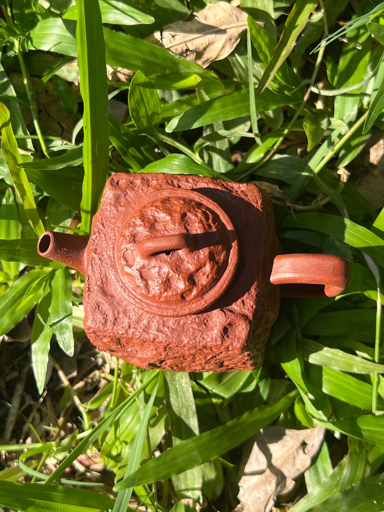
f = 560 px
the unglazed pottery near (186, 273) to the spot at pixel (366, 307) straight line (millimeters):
134
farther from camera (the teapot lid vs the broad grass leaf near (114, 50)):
broad grass leaf
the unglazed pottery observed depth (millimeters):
255
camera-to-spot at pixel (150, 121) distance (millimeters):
341
